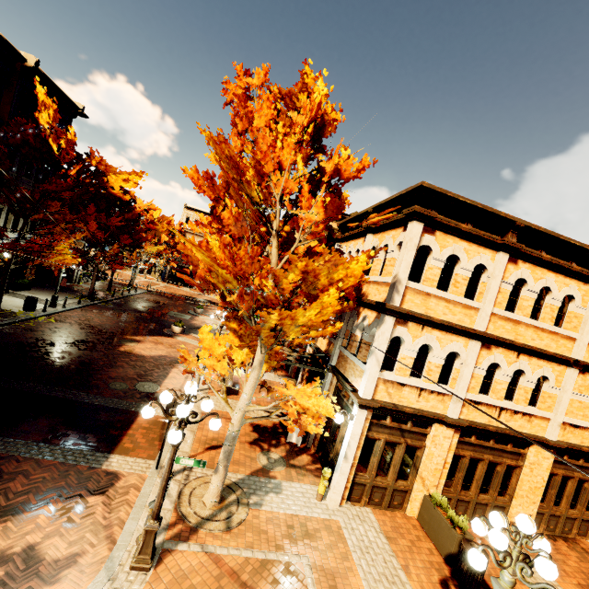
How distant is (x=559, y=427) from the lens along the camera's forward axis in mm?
9844

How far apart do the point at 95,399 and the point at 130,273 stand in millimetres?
44090

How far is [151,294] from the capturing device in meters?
36.8

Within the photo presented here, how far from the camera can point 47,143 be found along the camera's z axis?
599 inches

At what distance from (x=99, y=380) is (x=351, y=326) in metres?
10.7

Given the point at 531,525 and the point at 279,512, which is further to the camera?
the point at 279,512

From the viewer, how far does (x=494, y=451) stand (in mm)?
9930

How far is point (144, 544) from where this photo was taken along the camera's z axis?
5617 millimetres

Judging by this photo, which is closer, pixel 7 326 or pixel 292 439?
pixel 292 439

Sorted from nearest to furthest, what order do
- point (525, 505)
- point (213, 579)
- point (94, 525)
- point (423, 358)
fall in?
point (213, 579), point (94, 525), point (423, 358), point (525, 505)

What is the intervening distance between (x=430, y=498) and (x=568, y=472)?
19.0ft

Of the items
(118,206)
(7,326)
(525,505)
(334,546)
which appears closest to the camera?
(334,546)

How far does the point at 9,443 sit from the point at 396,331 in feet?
36.1

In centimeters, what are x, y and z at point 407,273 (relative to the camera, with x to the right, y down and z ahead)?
(324, -59, 846)

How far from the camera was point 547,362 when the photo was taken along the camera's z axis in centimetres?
973

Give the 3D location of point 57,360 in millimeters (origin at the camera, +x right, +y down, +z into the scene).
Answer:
(-10536, 2926, 13094)

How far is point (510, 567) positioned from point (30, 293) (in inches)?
1134

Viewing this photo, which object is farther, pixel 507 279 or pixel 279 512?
pixel 507 279

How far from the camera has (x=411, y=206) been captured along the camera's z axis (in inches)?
351

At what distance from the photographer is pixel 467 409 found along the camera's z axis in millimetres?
9375

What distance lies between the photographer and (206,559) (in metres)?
6.19

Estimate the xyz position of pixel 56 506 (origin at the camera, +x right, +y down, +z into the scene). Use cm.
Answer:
(-524, 468, 649)

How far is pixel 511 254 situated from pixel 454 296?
2.32 m
